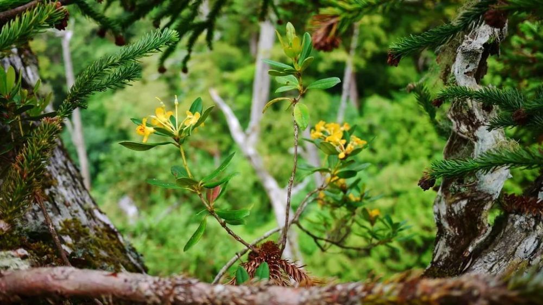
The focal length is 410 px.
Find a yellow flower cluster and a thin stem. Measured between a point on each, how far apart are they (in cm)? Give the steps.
Yellow flower cluster: at (166, 121), depth ≈ 39.8 cm
Thin stem: at (290, 185), depth ≈ 42.3 cm
Offset across the image ≈ 13.7 cm
Depth offset = 42.3 - 39.8 = 2.5 cm
Distance = √(offset across the image² + depth offset²) = √(13.7² + 2.5²) = 13.9 cm
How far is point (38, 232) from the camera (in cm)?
44.9
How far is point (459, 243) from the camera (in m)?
0.45
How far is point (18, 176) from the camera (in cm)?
34.1
